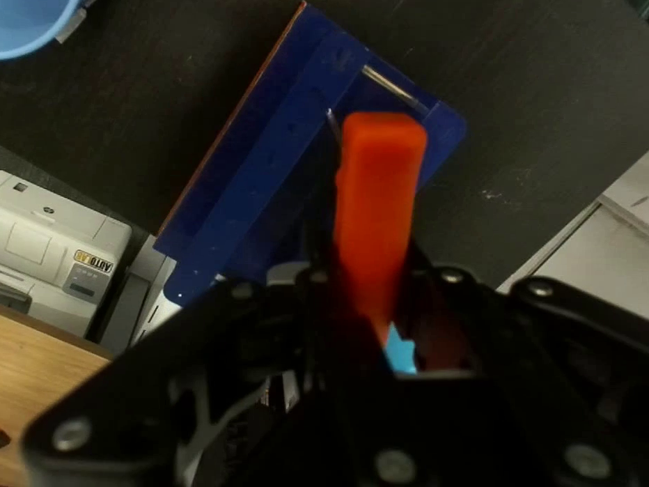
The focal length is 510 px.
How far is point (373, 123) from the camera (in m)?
0.130
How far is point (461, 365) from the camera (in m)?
0.104
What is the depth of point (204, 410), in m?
0.107
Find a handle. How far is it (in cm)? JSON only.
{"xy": [378, 195], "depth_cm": 13.3}
